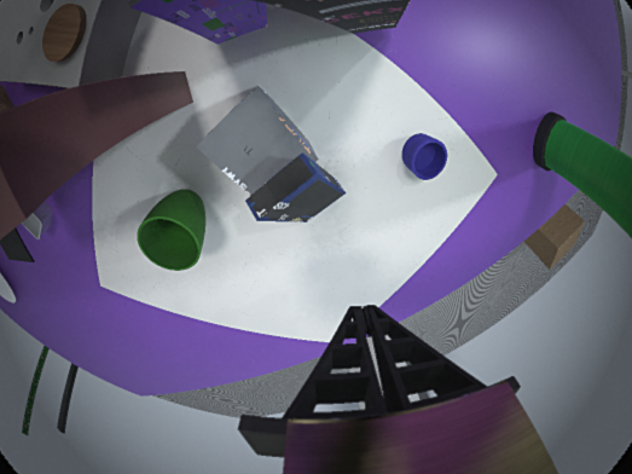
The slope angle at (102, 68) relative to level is 90 degrees.
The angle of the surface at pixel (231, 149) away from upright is 90 degrees.
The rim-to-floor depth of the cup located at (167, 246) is 0.052 metres.
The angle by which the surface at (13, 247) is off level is 0 degrees.
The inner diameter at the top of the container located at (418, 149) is 0.034 metres.
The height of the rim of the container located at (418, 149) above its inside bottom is 0.016 metres.
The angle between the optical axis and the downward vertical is 40 degrees.
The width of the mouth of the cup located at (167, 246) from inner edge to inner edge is 0.049 metres.
